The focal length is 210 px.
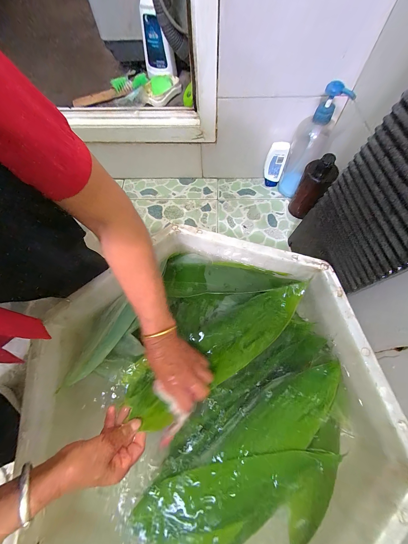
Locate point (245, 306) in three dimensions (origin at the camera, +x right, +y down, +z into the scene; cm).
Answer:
(8.4, 6.9, 41.8)

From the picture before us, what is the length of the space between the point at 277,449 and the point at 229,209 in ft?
1.79

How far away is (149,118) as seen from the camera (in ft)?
1.77

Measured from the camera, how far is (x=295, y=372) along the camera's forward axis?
0.37m

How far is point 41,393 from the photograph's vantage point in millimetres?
343

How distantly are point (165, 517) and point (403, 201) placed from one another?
1.736 ft

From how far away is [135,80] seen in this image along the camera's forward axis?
1.980 ft

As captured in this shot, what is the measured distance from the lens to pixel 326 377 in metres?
0.36

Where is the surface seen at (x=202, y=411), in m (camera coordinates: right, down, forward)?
(-0.002, 0.227, 0.338)

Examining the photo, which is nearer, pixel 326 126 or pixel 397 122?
pixel 397 122

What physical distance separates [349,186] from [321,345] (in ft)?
0.93

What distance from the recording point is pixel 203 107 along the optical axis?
511mm

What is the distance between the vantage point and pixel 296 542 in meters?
0.29

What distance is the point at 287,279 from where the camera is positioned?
437 mm

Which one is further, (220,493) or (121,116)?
(121,116)

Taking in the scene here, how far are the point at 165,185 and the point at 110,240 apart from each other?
44.9 cm

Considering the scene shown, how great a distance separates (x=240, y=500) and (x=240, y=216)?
0.57m

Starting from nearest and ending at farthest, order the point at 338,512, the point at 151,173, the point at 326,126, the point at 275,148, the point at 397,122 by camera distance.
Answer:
1. the point at 397,122
2. the point at 338,512
3. the point at 326,126
4. the point at 275,148
5. the point at 151,173

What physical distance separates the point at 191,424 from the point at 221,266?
29.1 centimetres

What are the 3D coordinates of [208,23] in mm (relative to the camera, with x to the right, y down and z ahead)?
(8, -444, 372)

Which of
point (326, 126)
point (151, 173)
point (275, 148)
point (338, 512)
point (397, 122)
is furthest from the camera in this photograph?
point (151, 173)

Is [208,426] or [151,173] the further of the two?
[151,173]

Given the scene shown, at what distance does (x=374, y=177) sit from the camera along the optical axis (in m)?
0.30
